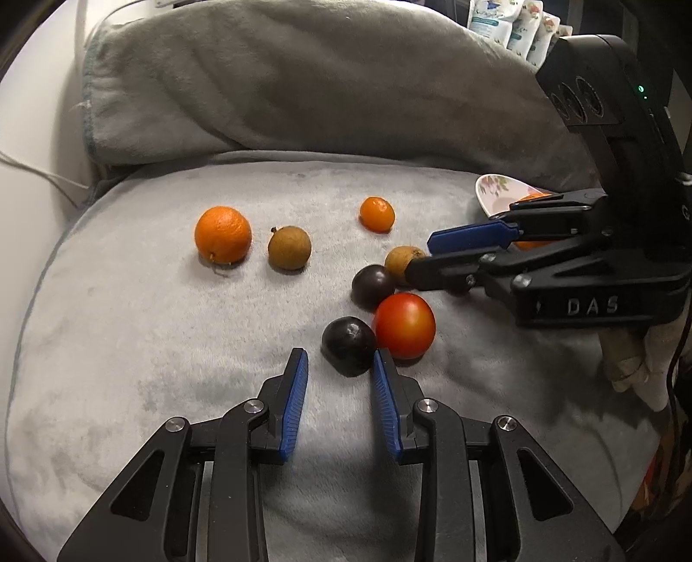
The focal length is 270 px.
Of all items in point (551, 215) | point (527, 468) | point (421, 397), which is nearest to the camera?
point (527, 468)

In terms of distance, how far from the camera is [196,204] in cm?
19.2

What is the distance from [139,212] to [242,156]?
0.125 metres

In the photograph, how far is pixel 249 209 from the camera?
19.4cm

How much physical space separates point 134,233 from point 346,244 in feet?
0.566

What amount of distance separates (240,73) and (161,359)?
0.248 m

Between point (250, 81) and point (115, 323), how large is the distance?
234mm

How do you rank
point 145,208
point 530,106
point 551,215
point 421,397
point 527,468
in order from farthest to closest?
1. point 530,106
2. point 145,208
3. point 551,215
4. point 421,397
5. point 527,468

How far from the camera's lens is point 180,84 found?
6.69 inches

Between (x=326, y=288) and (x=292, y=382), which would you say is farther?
(x=326, y=288)

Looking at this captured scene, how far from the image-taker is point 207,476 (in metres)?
0.079

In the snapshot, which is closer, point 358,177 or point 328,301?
point 328,301

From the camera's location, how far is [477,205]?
244mm

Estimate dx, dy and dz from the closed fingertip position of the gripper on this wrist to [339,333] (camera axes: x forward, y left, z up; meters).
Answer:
(-0.014, 0.000, 0.014)

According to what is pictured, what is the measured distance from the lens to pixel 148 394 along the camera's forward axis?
97 millimetres

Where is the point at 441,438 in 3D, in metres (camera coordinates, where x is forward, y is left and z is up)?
(0.062, -0.029, -0.043)

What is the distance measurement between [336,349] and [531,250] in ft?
0.310

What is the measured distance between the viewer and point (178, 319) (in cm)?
12.8

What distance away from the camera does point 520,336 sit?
0.146 meters

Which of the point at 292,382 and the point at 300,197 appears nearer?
the point at 292,382

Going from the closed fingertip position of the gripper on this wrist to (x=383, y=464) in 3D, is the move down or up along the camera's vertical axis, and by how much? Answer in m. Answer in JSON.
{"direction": "down", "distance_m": 0.041}

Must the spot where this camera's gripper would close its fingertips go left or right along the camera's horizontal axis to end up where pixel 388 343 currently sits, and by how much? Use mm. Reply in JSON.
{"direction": "right", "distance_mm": 22}

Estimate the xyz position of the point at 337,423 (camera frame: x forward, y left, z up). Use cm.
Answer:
(10.5, 0.2, -6.0)

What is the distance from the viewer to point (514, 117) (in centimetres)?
24.3

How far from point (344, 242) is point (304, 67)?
0.579 feet

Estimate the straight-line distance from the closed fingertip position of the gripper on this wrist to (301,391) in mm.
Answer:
31

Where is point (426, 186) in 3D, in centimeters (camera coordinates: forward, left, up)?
(25.1, -8.8, 10.3)
